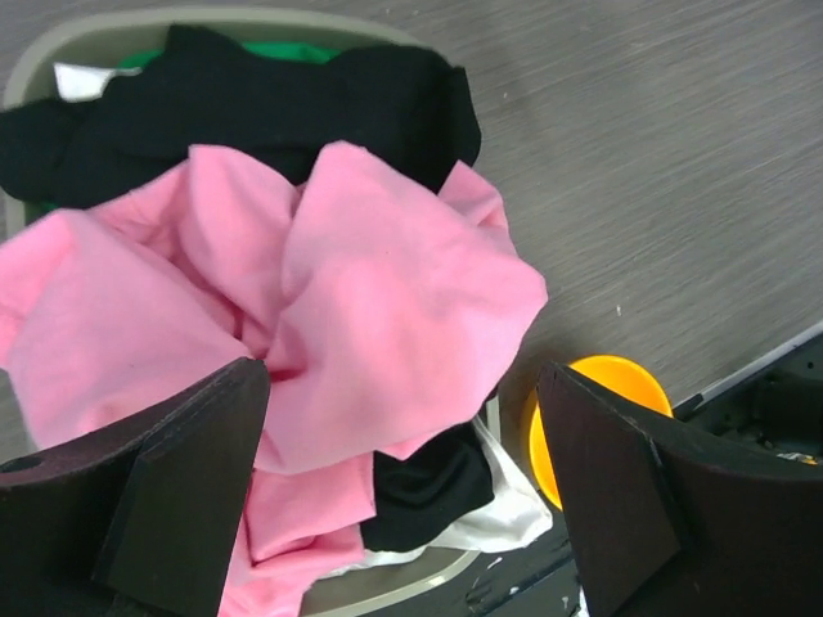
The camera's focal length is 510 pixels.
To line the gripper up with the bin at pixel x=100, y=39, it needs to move 16.6 centimeters to the left.
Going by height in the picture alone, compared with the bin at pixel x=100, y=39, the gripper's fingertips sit lower.
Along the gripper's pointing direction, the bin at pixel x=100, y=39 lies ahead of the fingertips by 21.0 centimeters.
